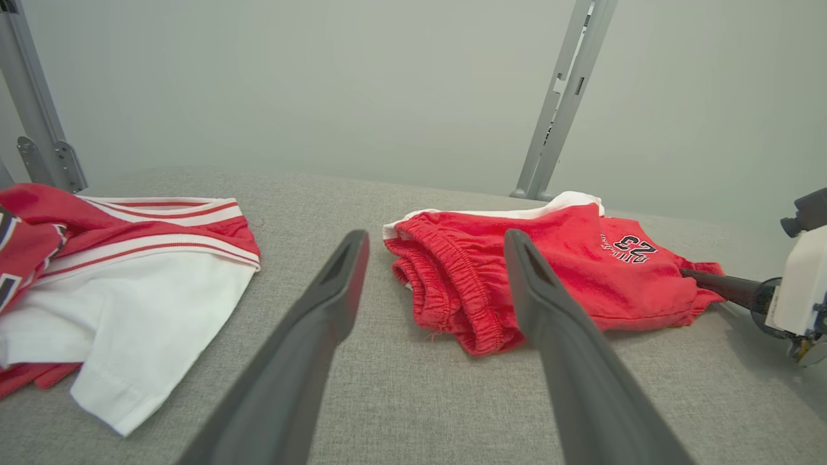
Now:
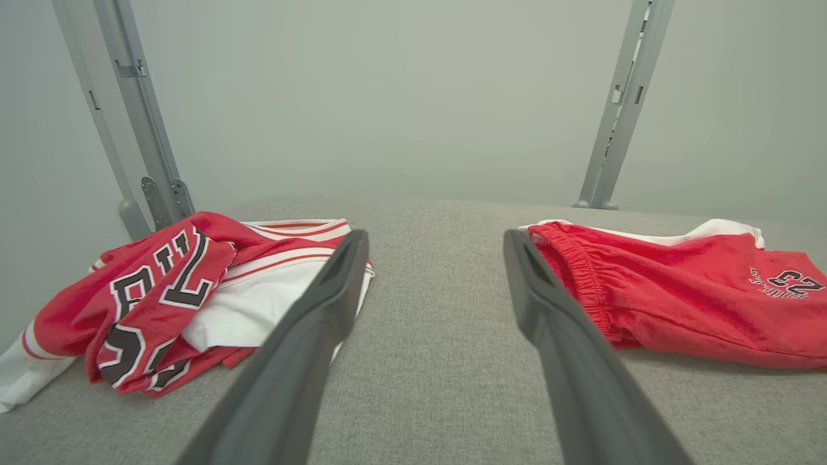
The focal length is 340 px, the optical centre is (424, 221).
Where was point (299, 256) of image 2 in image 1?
[158, 244]
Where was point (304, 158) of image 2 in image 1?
[218, 125]
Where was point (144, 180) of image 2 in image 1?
[21, 140]
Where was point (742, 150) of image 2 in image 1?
[669, 149]
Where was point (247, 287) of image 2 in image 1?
[79, 283]
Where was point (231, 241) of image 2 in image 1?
[59, 223]
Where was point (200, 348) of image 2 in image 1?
[2, 364]
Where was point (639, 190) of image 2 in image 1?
[573, 181]
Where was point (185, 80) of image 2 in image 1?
[71, 22]
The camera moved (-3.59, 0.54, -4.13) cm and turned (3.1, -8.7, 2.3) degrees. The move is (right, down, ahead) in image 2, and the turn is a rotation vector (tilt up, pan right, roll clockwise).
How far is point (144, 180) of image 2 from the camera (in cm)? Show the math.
Match in image 1: (21, 140)
Lens distortion: too large to triangulate
Depth by eye ~ 75.9 cm
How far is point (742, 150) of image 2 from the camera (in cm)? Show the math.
Match in image 1: (669, 149)
Lens distortion: too large to triangulate
Depth by eye ~ 72.1 cm
